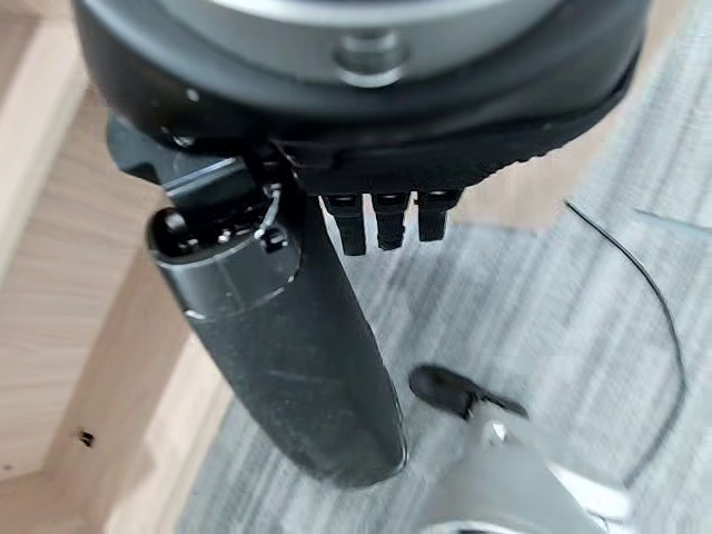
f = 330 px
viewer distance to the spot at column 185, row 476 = 630 mm.
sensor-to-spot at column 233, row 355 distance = 75 mm.
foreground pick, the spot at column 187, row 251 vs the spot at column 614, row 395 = The spot at column 187, row 251.
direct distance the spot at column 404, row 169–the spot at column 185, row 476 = 761 mm.
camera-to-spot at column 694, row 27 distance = 523 mm.
